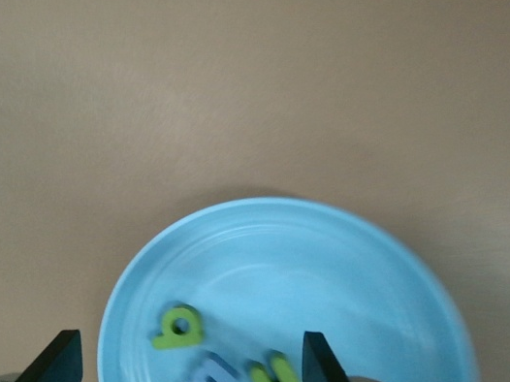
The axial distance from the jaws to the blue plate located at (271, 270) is 2.2 in.
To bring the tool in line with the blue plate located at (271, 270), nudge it right.
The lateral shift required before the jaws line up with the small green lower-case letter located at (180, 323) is 0.4 in to the left.
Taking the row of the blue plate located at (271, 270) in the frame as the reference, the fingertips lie below it.
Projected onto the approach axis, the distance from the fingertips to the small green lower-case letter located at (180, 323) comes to 2.6 in.
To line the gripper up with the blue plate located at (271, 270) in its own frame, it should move 1.7 in to the right and 0.9 in up.
